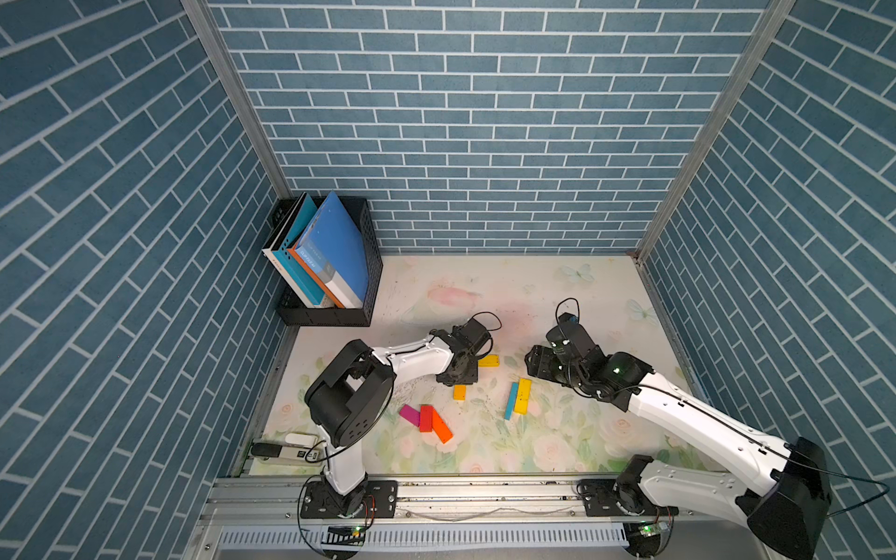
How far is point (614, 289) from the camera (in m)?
1.160
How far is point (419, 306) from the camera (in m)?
1.096
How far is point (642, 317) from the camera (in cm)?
107.9
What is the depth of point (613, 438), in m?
0.848
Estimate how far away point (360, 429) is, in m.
0.501
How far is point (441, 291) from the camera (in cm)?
114.0
